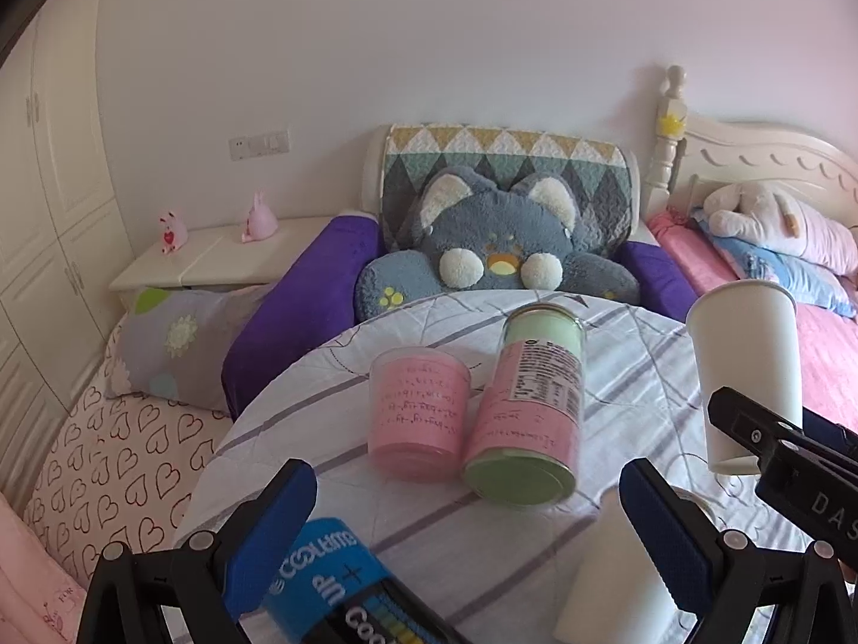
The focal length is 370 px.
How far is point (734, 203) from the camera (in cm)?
81.8
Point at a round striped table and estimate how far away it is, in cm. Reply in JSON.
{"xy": [474, 560], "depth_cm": 18.8}
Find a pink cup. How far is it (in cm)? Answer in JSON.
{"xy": [417, 417], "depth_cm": 20.1}
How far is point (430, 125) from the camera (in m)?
0.87
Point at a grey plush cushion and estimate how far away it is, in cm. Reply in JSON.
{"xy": [492, 244], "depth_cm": 77.5}
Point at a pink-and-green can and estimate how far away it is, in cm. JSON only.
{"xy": [530, 417], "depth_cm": 19.0}
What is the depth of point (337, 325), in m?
0.65
